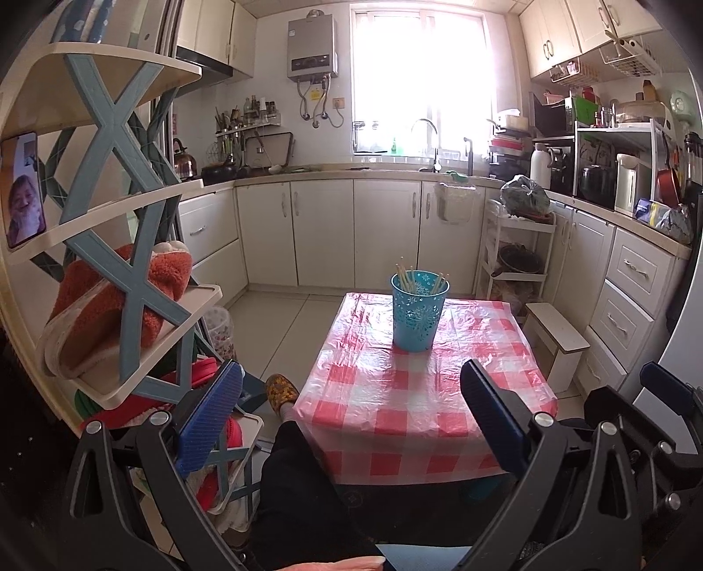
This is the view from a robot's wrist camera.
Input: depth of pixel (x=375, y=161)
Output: Maybe 186.4 centimeters.
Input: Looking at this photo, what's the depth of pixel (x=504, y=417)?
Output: About 7.1 centimeters from the camera.
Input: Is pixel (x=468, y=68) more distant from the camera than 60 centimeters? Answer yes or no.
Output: yes
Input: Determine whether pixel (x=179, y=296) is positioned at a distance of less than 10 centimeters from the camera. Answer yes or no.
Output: no
